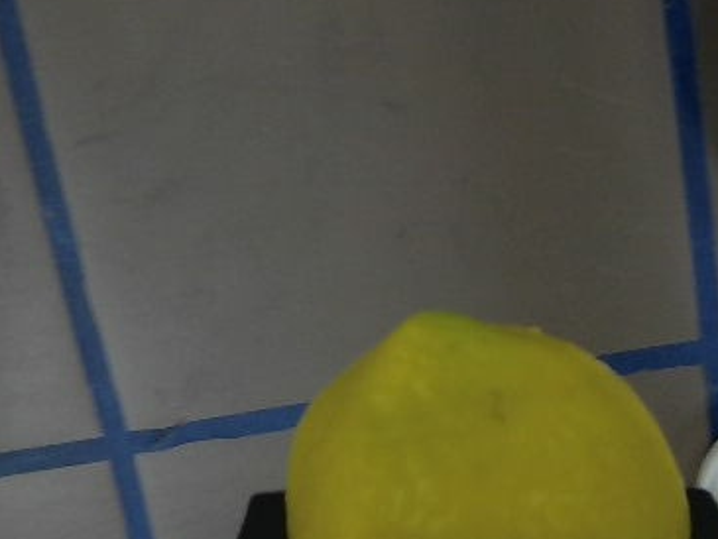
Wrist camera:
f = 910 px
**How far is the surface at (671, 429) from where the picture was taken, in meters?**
0.367 meters

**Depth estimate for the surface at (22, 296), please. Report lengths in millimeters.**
355 millimeters

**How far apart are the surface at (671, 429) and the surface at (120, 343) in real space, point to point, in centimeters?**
22.0 centimeters

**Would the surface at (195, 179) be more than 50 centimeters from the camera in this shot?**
no

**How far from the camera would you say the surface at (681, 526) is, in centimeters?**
13.8 centimeters

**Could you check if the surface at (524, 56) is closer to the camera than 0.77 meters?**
yes

